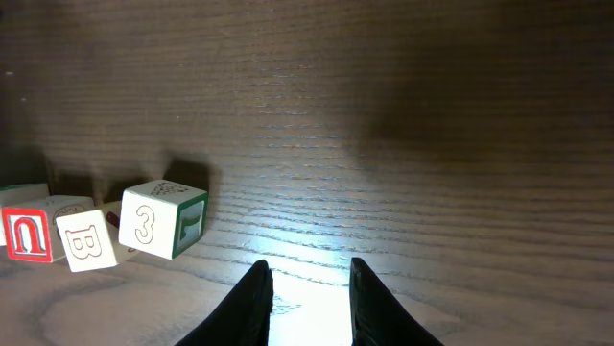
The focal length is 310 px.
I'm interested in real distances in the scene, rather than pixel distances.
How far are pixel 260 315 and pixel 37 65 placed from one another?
20.8 centimetres

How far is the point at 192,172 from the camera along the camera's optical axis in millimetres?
174

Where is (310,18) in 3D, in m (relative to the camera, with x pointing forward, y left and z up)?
(0.150, -0.003, 0.074)

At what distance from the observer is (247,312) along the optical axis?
6.4 cm

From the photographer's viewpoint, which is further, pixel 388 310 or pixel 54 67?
pixel 54 67

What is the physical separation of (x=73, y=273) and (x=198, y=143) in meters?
0.128

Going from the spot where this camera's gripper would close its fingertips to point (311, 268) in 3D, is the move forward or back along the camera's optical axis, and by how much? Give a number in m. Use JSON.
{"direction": "forward", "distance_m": 0.074}

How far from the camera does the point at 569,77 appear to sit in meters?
0.133

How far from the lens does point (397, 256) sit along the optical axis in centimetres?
15.8

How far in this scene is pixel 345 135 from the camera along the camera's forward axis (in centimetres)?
15.5

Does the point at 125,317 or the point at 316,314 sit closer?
the point at 316,314

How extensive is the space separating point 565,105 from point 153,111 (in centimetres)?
20.3

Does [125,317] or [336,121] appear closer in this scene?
[336,121]

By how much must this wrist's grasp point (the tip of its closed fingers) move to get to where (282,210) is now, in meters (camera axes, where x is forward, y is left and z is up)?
(0.072, 0.011, 0.014)

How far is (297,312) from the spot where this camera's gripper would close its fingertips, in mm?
90

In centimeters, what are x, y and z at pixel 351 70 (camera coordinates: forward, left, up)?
(15.0, -2.3, 4.9)

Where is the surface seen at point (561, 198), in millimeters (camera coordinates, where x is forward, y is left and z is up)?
(140, -117, -12)

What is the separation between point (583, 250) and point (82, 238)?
24.2 cm

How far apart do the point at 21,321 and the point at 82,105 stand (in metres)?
0.163

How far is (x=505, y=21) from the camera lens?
135 millimetres

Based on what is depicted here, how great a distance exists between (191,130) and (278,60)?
0.061m

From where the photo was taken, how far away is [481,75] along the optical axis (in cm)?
13.9

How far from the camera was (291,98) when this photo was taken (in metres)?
0.158

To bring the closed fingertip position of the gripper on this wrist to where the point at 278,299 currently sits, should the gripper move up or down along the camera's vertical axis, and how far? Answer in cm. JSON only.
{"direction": "down", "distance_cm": 3.7}

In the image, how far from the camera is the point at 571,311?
14.6 cm

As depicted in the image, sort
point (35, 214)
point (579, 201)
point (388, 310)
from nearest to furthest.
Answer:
point (388, 310) < point (579, 201) < point (35, 214)

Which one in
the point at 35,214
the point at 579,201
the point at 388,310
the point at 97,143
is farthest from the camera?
the point at 97,143
